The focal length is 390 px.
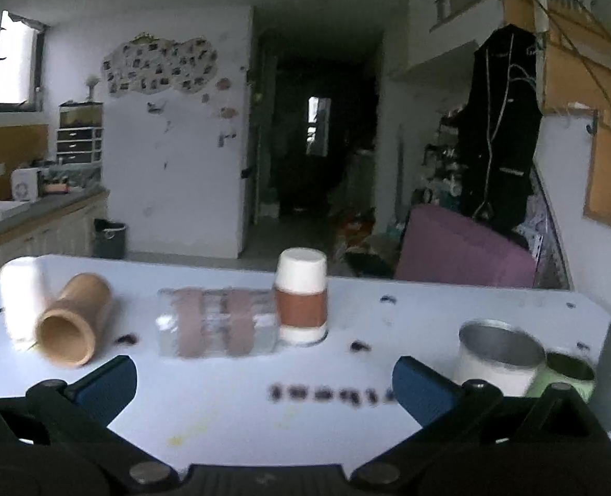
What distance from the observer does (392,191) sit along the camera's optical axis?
110.41 inches

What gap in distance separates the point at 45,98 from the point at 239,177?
5.932 feet

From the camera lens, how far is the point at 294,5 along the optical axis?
238.3cm

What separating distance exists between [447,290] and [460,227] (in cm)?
59.2

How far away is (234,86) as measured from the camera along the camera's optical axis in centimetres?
263.8

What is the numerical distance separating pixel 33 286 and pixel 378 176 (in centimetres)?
279.4

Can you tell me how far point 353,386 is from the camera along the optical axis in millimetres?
393

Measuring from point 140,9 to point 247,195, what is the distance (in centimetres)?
178.3

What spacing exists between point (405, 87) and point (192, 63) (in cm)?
155.9

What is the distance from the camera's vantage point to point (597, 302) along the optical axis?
0.688m

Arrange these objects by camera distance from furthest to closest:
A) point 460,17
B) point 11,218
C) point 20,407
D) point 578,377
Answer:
point 11,218
point 460,17
point 578,377
point 20,407

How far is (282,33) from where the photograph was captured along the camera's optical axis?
3.175 metres

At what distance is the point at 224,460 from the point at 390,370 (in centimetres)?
22.6

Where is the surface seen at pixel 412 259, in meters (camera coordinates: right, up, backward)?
(0.425, -0.043, -1.502)

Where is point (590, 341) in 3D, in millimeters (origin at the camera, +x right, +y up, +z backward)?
(488, -147, -513)

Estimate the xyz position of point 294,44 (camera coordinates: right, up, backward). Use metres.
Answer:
(-0.064, 2.075, -3.575)

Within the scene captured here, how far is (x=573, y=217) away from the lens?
79.3 centimetres

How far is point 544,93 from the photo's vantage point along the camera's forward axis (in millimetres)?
874

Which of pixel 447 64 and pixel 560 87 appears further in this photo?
pixel 447 64

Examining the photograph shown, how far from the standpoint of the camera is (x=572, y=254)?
796mm

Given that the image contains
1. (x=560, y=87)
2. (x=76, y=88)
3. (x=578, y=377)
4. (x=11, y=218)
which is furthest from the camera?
(x=76, y=88)

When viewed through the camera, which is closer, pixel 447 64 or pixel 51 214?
pixel 447 64

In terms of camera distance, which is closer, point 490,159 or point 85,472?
point 85,472
